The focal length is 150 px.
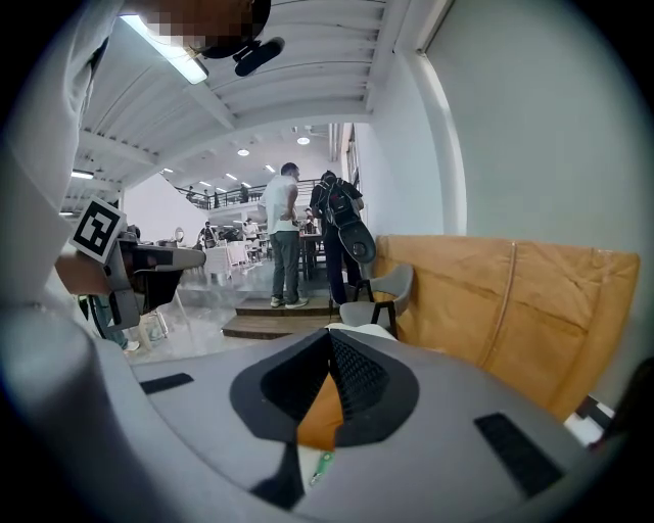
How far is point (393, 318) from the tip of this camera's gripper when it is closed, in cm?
94.4

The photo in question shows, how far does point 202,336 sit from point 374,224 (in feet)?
8.956

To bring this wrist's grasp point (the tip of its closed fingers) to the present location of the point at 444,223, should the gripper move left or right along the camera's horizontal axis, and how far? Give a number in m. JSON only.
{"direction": "right", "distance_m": 0.670}

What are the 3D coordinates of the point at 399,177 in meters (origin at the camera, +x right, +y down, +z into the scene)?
(0.642, -0.734, 1.268)

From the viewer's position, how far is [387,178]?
5.046 feet

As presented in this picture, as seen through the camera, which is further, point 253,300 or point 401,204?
point 253,300

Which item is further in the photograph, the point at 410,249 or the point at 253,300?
the point at 253,300

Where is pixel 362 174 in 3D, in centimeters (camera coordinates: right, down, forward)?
(61.9, -156.1, 269.4)

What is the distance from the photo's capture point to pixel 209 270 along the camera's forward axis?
290.1 cm

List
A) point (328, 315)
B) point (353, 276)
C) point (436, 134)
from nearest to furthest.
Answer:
point (436, 134) → point (328, 315) → point (353, 276)

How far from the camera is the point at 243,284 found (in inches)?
100.99

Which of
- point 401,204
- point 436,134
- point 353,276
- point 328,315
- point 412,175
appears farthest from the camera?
point 353,276

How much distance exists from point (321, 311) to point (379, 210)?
57.83 inches

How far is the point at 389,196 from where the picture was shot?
5.078 feet

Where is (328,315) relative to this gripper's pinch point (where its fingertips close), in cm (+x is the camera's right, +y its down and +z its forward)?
(-0.5, 64.9, 167.1)

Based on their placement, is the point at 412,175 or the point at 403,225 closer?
the point at 412,175

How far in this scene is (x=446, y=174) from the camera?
0.720m

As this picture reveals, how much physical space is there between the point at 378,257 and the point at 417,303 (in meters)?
0.928

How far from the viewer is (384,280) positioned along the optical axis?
126.4 centimetres

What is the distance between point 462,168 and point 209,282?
3.972m

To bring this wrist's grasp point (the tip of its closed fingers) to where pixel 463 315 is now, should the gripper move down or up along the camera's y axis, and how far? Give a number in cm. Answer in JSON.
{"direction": "down", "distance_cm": 22.9}

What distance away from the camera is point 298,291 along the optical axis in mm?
2230

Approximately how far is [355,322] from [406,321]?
522 millimetres

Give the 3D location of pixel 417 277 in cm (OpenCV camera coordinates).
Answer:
(63.3, 15.1, 102.1)

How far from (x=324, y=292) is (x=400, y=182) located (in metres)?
1.641

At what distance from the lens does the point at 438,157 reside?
71.2 centimetres

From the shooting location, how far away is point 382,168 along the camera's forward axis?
1.636 meters
